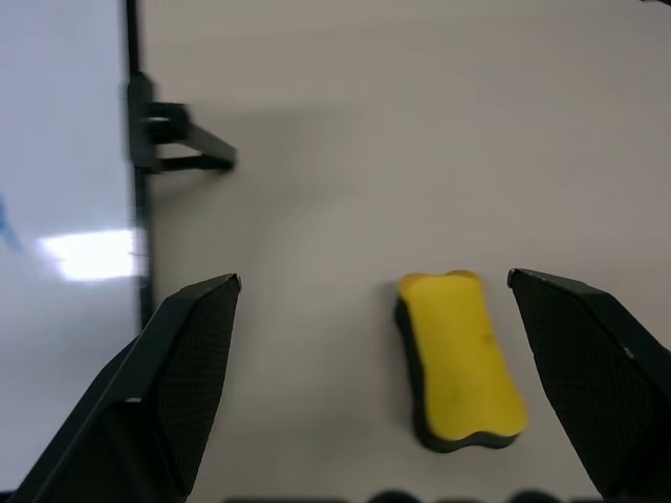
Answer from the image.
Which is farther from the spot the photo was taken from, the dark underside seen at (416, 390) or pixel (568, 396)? the dark underside seen at (416, 390)
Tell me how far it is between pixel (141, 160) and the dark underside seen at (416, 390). 136 mm
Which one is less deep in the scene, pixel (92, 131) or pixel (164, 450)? pixel (164, 450)
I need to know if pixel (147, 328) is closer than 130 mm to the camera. yes
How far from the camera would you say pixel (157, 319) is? 71 mm
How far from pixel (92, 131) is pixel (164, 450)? 136 mm
